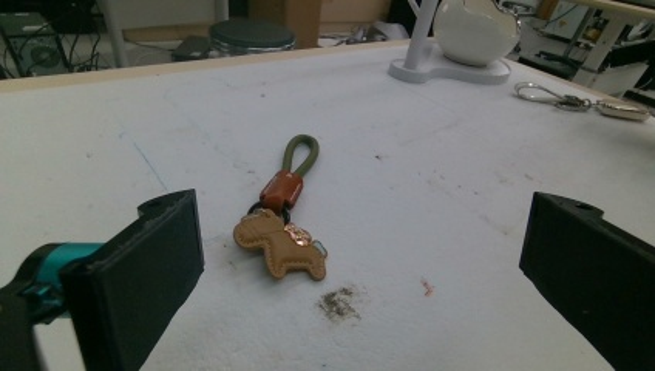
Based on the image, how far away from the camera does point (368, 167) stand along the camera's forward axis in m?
0.289

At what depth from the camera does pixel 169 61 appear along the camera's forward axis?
201.9cm

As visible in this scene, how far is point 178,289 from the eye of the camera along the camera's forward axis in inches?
3.13

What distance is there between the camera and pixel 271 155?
28.3cm

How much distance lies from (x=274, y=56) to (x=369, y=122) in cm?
26.1

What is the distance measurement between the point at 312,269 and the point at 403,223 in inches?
3.25

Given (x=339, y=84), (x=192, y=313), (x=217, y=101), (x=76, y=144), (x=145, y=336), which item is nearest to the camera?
(x=145, y=336)

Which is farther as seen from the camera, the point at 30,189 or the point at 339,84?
the point at 339,84

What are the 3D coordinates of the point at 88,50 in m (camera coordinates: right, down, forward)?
(-1.315, -0.744, 1.838)

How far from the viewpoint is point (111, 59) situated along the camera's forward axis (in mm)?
1744

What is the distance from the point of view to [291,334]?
16.3 centimetres

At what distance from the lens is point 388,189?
268 mm

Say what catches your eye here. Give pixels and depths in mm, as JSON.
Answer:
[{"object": "horse keychain", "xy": [281, 232], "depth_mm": 198}]

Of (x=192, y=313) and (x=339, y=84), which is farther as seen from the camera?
(x=339, y=84)

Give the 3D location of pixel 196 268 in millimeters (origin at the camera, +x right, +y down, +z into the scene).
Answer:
(-35, 22, 89)

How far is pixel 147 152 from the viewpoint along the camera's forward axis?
0.860 feet

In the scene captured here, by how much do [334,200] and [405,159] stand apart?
0.315ft

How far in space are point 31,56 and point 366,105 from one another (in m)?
1.488
